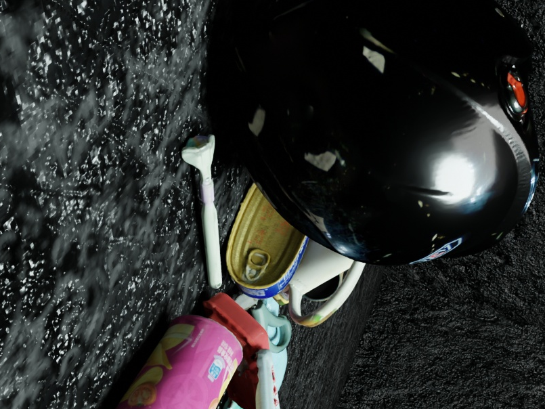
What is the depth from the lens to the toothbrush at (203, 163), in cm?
53.2
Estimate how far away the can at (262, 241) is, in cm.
64.5
